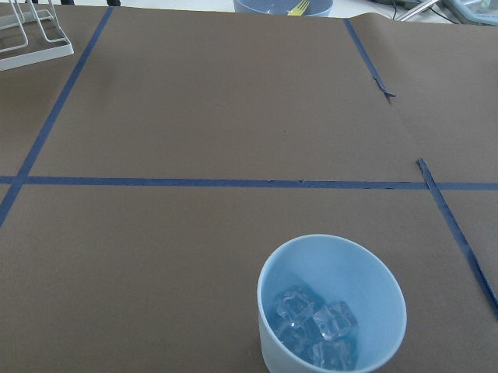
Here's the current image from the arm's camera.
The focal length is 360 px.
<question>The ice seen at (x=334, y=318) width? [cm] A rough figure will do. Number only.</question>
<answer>2</answer>
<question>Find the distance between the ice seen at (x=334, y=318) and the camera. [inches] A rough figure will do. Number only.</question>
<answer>9</answer>
